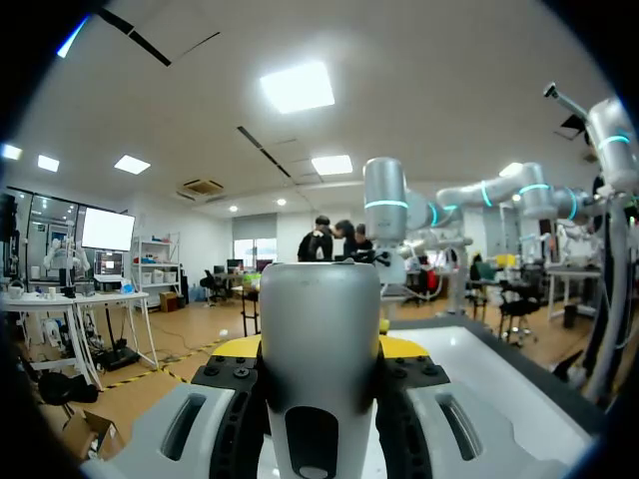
Pixel (261, 208) sits 5.12 meters from the camera.
From the lens, the probe at (319, 310) is about 0.07 meters away.
Of the two, pixel (426, 111) and pixel (400, 235), the one nearest the camera is pixel (400, 235).
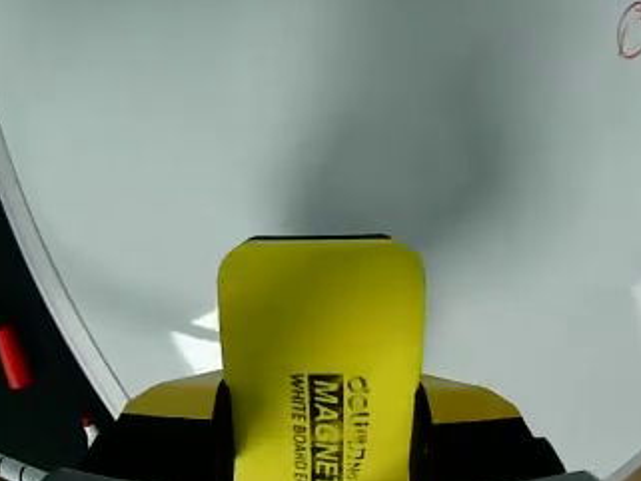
The yellow eraser at (324, 396) sits 0.09 meters from the camera.
From the lens, pixel (134, 30) is about 0.17 meters away.
